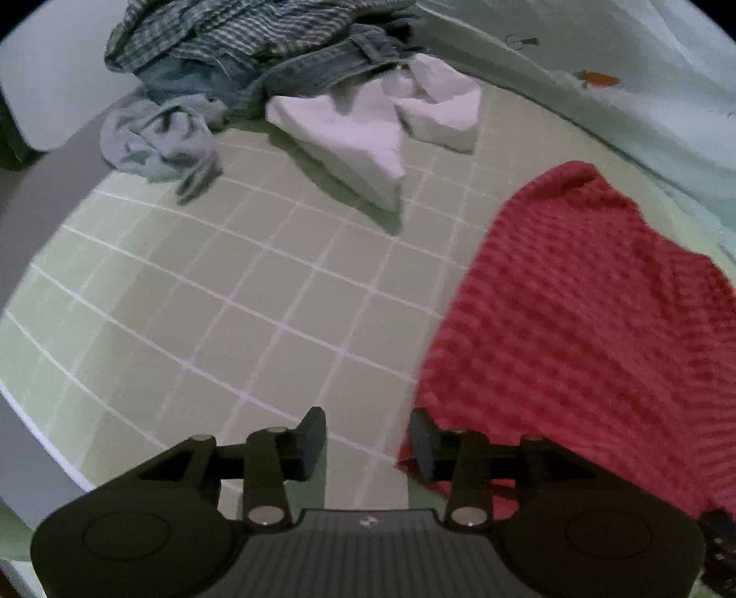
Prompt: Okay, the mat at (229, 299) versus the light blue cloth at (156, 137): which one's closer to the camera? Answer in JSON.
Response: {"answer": "mat"}

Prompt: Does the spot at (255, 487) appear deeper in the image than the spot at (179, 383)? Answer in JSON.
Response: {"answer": false}

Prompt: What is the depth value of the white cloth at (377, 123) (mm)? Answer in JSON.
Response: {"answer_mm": 280}

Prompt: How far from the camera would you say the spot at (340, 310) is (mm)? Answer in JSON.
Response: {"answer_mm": 202}

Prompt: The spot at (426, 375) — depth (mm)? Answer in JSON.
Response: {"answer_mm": 174}

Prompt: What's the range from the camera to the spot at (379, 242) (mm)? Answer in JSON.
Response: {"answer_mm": 231}

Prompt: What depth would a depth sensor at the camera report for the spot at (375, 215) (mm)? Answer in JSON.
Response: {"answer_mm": 242}

